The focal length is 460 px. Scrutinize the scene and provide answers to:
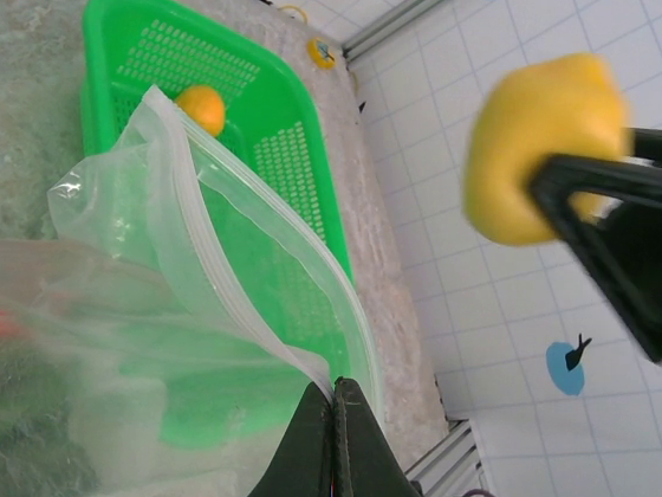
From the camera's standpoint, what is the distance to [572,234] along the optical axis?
159mm

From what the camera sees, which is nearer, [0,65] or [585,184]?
[585,184]

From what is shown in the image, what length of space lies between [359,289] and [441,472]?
1.010ft

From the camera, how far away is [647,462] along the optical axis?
2.181 feet

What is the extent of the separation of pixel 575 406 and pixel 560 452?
0.08m

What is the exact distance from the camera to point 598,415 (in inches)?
27.49

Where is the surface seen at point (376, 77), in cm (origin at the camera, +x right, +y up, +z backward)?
(9.0, 33.6, -90.8)

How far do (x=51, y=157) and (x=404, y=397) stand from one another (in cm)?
54.5

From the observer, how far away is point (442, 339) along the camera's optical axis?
840mm

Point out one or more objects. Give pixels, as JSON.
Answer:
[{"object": "zipper", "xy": [216, 265]}]

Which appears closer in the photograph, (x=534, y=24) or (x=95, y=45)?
(x=95, y=45)

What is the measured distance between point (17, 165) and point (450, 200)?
2.146ft

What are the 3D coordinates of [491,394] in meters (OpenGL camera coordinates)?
(0.273, -0.249, -0.792)

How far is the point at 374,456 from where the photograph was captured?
64mm

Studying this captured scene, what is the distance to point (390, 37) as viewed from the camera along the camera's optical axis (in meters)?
0.88

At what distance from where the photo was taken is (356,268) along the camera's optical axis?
27.17 inches

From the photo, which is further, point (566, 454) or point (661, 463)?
point (566, 454)

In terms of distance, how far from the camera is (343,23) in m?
0.85
